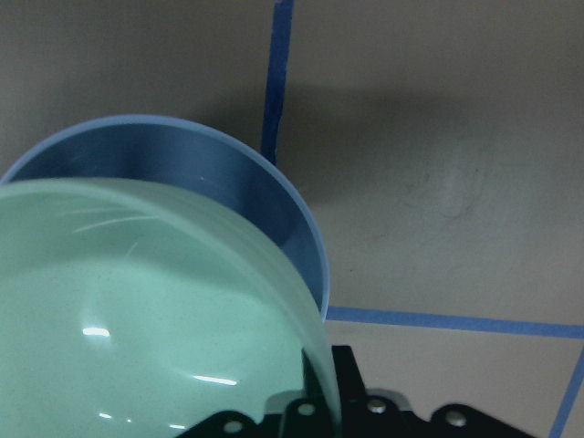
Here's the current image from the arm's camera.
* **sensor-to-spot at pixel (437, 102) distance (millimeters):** 238
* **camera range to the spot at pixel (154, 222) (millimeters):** 175
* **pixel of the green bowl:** (136, 319)
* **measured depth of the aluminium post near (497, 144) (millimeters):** Not found
